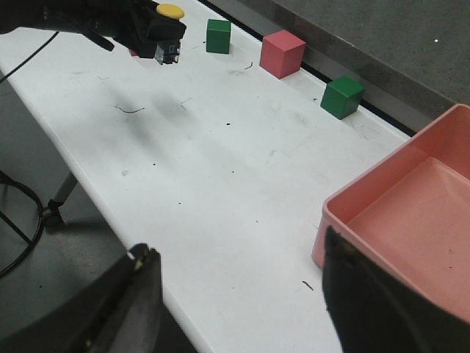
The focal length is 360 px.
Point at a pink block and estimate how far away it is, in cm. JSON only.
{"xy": [283, 49], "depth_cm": 66.9}
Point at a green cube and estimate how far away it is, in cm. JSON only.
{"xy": [343, 92], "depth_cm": 61.1}
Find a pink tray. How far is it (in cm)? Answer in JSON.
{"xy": [404, 212], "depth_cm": 50.3}
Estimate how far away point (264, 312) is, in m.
0.399
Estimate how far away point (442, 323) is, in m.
0.067
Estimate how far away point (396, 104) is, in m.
0.614
